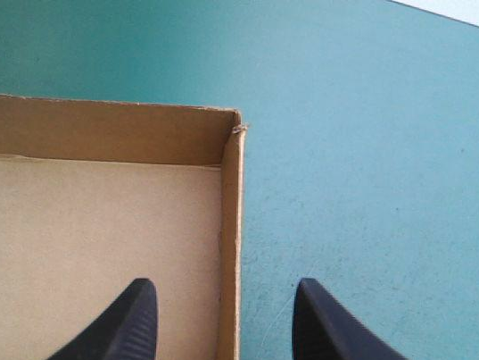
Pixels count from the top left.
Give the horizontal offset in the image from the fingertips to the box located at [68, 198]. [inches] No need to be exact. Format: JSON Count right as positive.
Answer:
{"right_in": -5}
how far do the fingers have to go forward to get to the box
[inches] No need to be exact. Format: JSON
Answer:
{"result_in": 10}
